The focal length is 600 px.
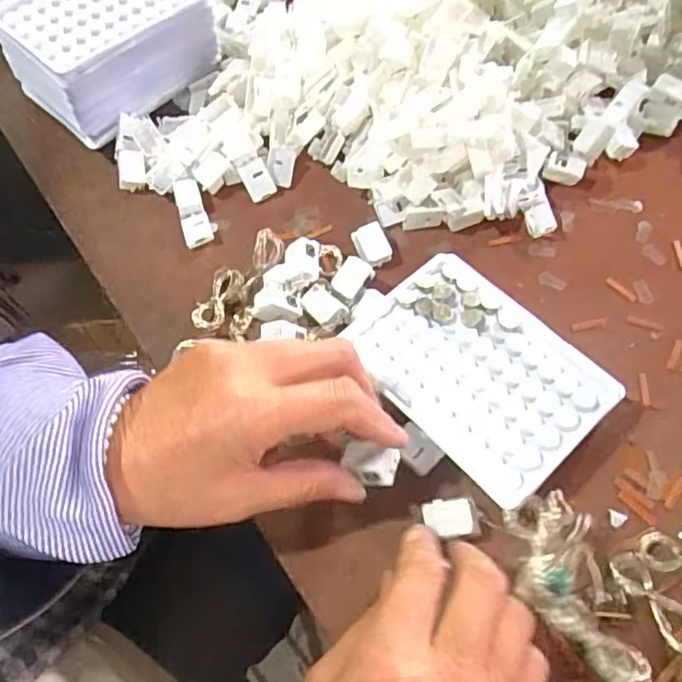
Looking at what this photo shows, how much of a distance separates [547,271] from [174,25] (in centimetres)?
30.9

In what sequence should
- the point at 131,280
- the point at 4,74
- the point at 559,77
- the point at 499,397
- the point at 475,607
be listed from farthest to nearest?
the point at 4,74, the point at 559,77, the point at 131,280, the point at 499,397, the point at 475,607

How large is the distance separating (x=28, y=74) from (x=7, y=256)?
1.564ft

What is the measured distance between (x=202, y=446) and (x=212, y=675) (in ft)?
1.184

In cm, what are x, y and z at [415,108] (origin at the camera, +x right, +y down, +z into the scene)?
(5.1, -16.0, 41.5)

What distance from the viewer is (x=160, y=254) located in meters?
0.411

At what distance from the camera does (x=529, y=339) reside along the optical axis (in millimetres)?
346

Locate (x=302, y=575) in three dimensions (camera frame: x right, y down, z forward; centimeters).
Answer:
(-2.1, 12.4, 31.2)

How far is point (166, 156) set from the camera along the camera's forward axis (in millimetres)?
433

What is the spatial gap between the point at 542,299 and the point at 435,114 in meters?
0.144

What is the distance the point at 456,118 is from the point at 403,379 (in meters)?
0.193

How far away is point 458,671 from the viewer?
226mm

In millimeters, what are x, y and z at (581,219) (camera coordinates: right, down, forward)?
(170, -86, 430)

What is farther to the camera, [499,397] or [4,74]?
[4,74]

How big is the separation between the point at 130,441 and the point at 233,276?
0.521 ft

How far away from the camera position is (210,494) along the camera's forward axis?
26.0 cm

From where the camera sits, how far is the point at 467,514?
0.310 metres

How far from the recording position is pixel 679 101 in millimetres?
464

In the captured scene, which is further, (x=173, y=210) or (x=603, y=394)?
(x=173, y=210)

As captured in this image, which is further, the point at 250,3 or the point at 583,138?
the point at 250,3

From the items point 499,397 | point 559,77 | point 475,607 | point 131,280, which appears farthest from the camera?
point 559,77

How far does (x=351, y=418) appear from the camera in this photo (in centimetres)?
26.3

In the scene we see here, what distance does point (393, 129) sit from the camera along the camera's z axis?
1.328 ft
